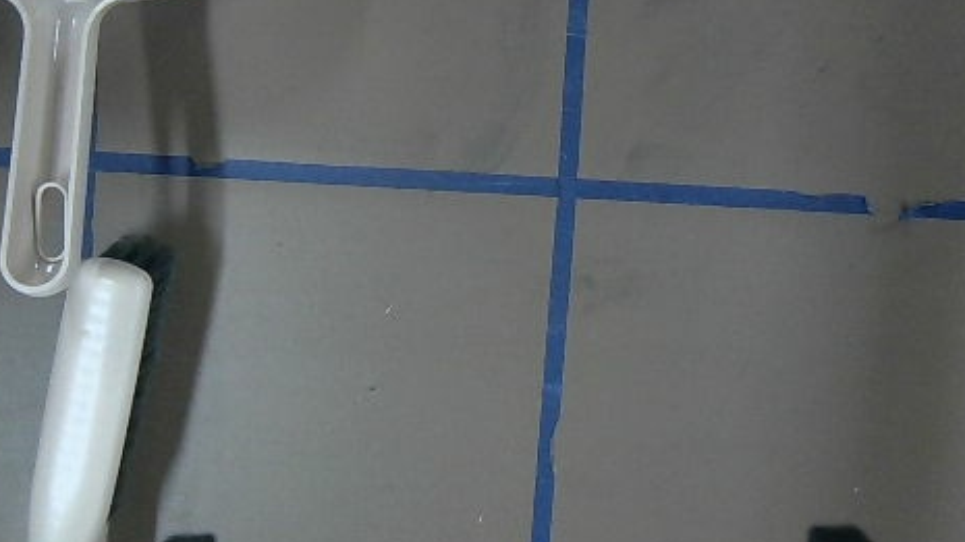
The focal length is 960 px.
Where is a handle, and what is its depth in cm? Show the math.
Location: (57, 69)
Opposite edges: (14, 143), (88, 150)
Size in pixels = √((88 − 14)² + (150 − 143)²) = 74 px
Real size ≈ 3.0 cm
Distance from the camera = focal length × real size ÷ size in pixels = 960 × 3.0 ÷ 74 = 38.9 cm
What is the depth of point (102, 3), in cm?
41.3
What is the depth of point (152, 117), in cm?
48.5
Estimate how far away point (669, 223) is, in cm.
48.8
